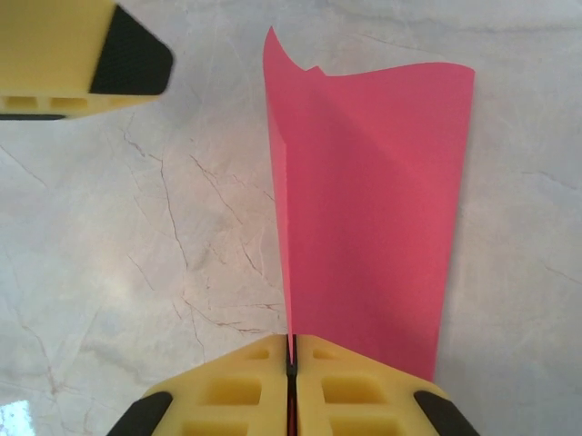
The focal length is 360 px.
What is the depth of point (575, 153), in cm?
11.3
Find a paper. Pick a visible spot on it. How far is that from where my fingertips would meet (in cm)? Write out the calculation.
Where the fingertips would meet: pixel (292, 353), depth ≈ 9.3 cm
Paper: pixel (368, 144), depth ≈ 13.3 cm
Forward = object depth − fingertip depth = 13.3 − 9.3 = 4.0 cm
Right of the fingertips ≈ 2.9 cm
Down from the fingertips ≈ -6.3 cm
Distance = √(forward² + right² + down²) = √(4.0² + 2.9² + (-6.3)²) = 8.0 cm
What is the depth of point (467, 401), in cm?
9.4
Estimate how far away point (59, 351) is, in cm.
14.1
